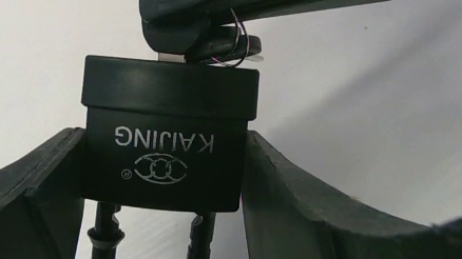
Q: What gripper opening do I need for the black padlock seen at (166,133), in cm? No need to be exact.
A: Approx. 5 cm
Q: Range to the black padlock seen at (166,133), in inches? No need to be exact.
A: Approx. 5 in
